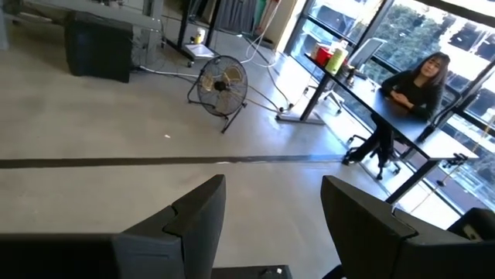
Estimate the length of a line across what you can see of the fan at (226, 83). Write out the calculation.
Physical size ~ 53.5 cm
Edges: (206, 109), (241, 65)
Apparent size = sqrt((241 - 206)**2 + (109 - 65)**2) = 56 px
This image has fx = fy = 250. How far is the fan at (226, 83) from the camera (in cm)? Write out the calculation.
Distance from the camera = focal length * physical size / apparent size = 250 * 53.5 / 56 = 238.8 cm
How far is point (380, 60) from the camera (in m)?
3.548
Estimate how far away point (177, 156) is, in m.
1.860
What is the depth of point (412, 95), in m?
2.324
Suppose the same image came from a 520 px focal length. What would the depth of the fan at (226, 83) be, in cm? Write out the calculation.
Distance from the camera = focal length * physical size / apparent size = 520 * 53.5 / 56 = 496.8 cm
